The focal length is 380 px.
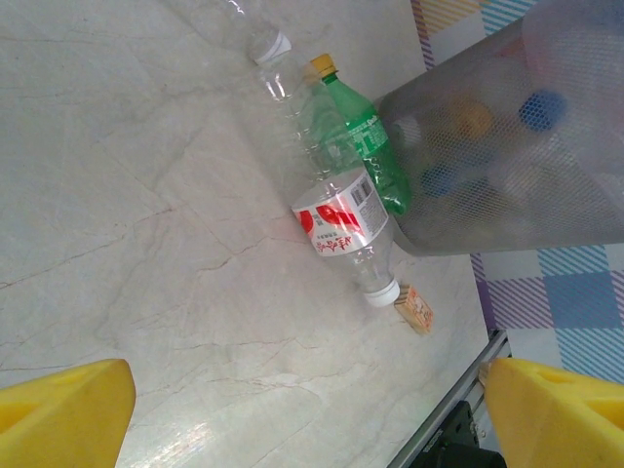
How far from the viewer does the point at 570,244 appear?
0.34 m

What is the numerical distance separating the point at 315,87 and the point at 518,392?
0.28 meters

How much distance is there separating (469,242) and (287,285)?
0.20 metres

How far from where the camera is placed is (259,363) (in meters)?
0.28

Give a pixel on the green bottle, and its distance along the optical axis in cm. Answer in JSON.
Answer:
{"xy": [365, 146], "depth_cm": 33.3}

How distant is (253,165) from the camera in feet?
1.02

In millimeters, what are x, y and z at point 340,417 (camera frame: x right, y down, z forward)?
(30, 161, 337)

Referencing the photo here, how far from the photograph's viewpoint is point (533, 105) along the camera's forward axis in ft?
1.00

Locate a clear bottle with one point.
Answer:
(343, 218)

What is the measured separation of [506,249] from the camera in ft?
1.27

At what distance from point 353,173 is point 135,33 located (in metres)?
0.18

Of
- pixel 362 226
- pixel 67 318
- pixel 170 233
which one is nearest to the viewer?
pixel 67 318

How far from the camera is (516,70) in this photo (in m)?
0.32

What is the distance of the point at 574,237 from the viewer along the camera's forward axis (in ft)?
1.08

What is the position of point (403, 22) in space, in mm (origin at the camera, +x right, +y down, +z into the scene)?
(143, -315, 563)

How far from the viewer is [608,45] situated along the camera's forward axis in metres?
0.27

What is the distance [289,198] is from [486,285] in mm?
490

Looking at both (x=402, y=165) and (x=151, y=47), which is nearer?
(x=151, y=47)

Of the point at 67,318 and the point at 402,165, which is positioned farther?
the point at 402,165
